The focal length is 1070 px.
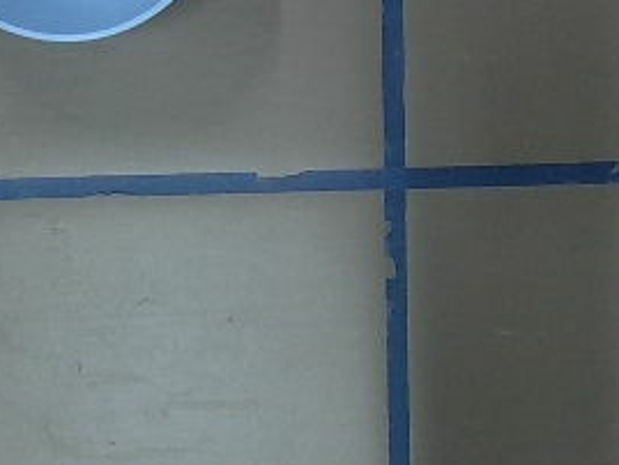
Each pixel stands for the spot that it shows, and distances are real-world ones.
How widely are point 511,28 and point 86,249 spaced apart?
22.3 cm

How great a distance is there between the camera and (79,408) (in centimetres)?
51.4

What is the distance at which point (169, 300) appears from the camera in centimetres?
50.7

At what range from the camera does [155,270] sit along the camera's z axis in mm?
505

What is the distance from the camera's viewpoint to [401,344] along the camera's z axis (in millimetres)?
505

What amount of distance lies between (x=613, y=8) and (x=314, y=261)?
0.179 metres

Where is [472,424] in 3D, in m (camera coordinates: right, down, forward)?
(0.078, 0.092, 0.508)

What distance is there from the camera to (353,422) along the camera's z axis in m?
0.510

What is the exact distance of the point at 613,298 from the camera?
49.8 centimetres

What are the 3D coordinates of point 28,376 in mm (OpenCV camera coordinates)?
(-135, 69, 513)

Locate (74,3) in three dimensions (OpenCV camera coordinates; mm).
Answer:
(-103, -101, 473)

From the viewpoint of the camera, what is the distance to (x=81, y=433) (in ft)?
1.691

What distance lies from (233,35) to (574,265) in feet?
0.626

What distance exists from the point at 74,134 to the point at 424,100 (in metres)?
0.163

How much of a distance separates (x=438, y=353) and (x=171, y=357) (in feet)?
0.417

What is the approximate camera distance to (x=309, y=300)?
0.504 metres

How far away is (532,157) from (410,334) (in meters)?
0.101

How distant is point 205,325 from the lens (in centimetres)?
50.7
